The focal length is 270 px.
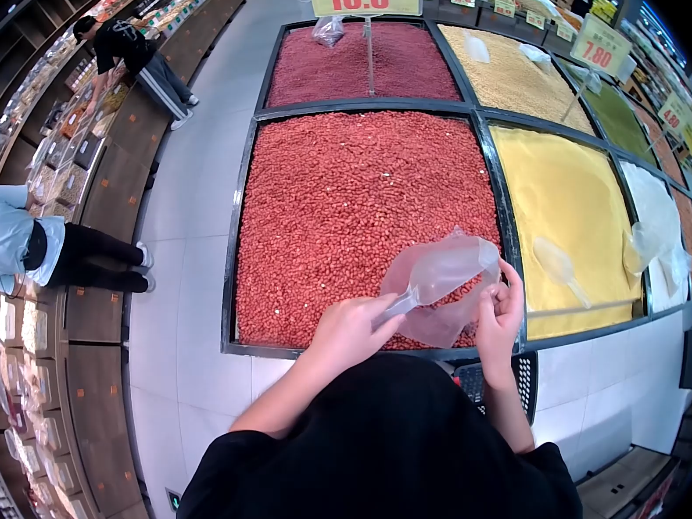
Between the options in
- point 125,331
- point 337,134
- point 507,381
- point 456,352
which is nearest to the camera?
point 507,381

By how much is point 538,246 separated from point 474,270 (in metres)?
0.43

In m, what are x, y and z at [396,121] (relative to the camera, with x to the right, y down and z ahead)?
(0.168, -0.443, 0.781)

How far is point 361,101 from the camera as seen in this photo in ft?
2.72

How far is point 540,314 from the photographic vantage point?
64.2cm

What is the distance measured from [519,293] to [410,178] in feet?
1.42

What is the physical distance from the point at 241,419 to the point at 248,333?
1.111 feet

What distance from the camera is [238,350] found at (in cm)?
64.1

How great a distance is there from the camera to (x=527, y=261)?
25.86 inches

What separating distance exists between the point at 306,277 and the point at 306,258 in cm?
5.0

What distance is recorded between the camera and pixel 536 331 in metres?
0.67

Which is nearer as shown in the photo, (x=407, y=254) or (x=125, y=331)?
(x=407, y=254)

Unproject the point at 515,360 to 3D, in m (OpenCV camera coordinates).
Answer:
(0.784, 0.449, 0.995)

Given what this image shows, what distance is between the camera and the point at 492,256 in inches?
15.53

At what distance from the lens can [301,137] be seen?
779 millimetres

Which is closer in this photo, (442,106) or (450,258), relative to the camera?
(450,258)

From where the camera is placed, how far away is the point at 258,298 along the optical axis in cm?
69.1

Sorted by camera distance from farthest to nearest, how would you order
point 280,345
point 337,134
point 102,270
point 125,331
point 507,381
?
point 102,270 → point 125,331 → point 337,134 → point 280,345 → point 507,381

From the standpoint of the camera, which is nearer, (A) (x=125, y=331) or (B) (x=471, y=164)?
(B) (x=471, y=164)

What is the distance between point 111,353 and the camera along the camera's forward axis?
140.2 centimetres

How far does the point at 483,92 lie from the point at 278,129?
0.80 meters

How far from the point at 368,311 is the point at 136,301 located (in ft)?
6.40

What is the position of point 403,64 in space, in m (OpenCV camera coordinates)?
(0.238, -0.760, 0.832)
